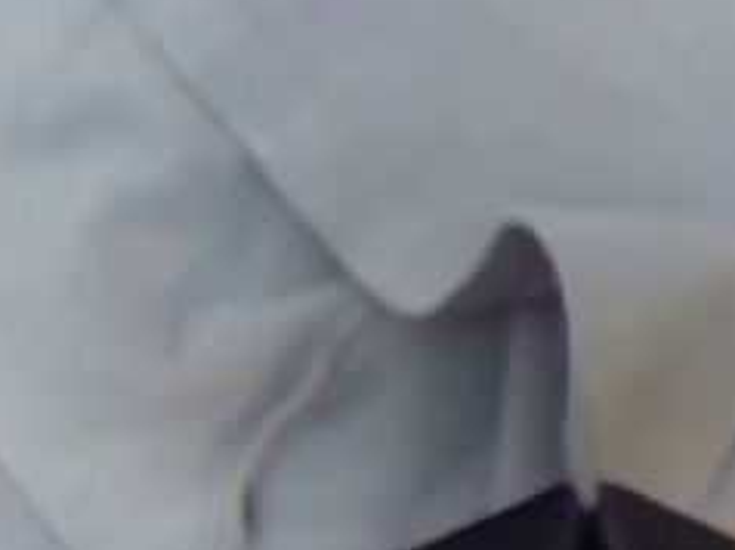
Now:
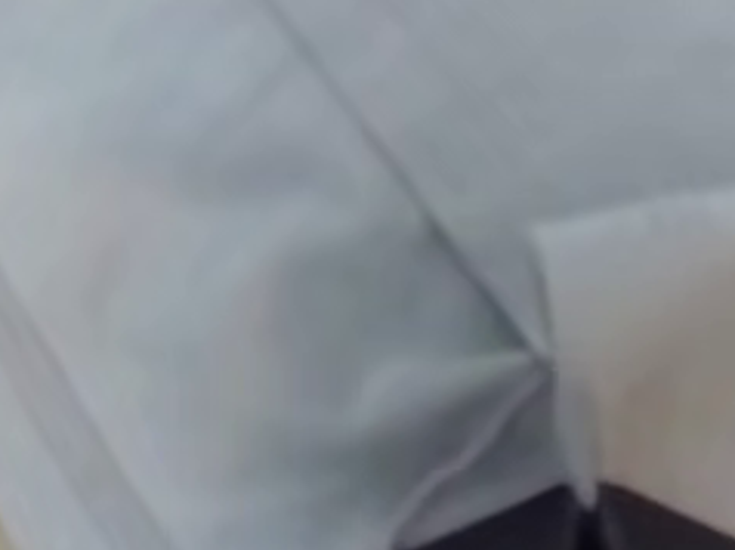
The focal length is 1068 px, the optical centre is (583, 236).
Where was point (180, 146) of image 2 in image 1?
[0, 109]
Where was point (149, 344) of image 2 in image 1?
out of view
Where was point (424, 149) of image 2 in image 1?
[236, 82]
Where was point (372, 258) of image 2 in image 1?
[195, 199]
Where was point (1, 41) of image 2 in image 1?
out of view
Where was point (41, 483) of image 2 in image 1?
out of view
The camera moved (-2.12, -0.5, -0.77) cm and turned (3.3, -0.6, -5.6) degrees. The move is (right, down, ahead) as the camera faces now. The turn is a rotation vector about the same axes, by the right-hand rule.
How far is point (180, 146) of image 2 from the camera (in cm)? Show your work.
In image 1: (0, 109)
Lens distortion: too large to triangulate
Estimated depth ≈ 14.0 cm
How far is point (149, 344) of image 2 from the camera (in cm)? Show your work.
In image 1: out of view, so can't triangulate
Estimated depth ≈ 14.0 cm
